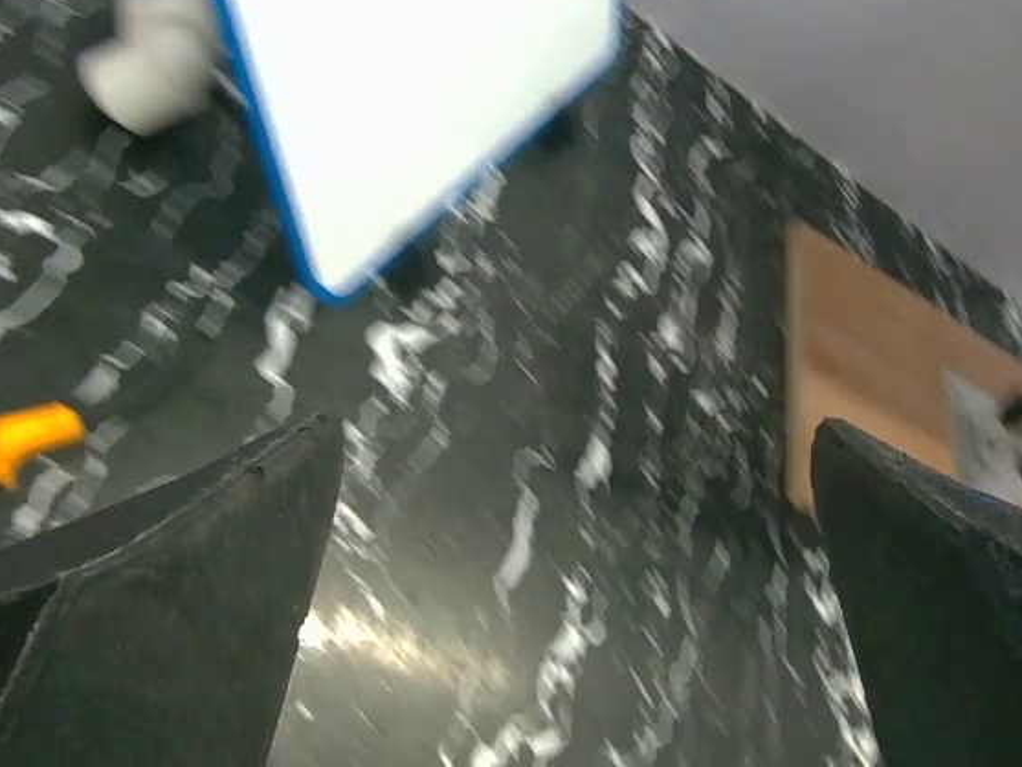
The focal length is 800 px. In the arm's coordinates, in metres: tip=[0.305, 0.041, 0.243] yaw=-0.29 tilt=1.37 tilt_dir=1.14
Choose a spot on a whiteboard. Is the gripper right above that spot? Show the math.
Whiteboard: pixel (422, 0)
Spot straight below the gripper: (245, 578)
Gap right in the picture ≈ 0.004 m
Gap up in the picture ≈ 0.225 m
Picture right, in the arm's axes = (cos(yaw), sin(yaw)) = (cos(-0.29), sin(-0.29)) = (0.958, -0.286)
Picture up, in the arm's axes = (-sin(yaw), cos(yaw)) = (0.286, 0.958)
Move = gap right * picture right + gap up * picture up = 0.004 * (0.958, -0.286) + 0.225 * (0.286, 0.958) = (0.068, 0.214) m
Target = tip + move = (0.305, 0.041) + (0.068, 0.214) = (0.373, 0.255) m
Distance to move = sqrt(0.068^2 + 0.214^2) = 0.225 m
Lined up (within 0.02 m)? 0.225 >= 0.02, so no
